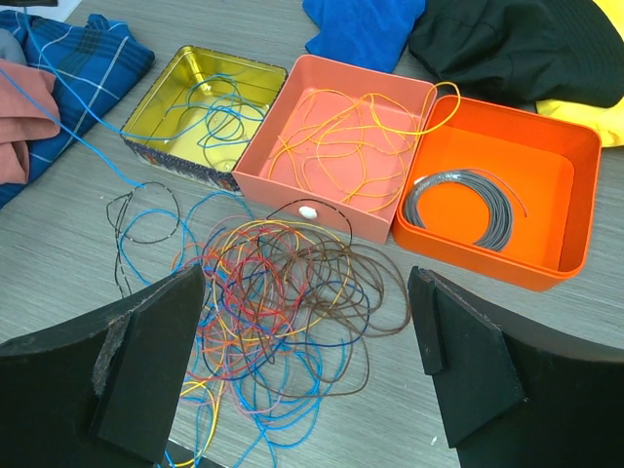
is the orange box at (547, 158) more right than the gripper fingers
Yes.
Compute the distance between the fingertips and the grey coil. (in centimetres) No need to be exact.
35
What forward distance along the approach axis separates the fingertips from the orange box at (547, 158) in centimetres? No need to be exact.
29
